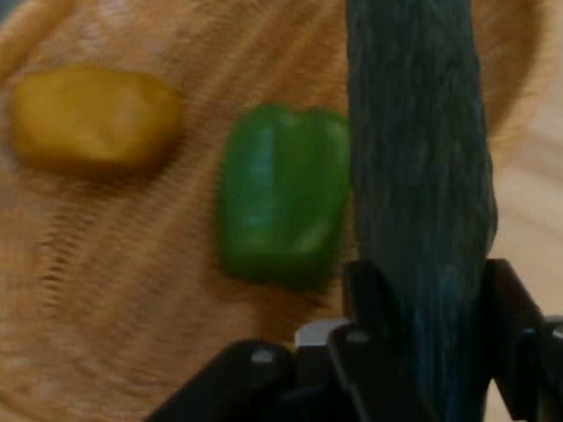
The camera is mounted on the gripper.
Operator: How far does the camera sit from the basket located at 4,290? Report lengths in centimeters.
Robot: 43.7
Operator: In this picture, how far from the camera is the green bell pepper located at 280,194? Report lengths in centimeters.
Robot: 38.3
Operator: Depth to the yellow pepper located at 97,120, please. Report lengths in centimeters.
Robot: 42.6
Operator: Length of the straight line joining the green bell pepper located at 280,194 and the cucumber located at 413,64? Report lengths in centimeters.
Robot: 21.2
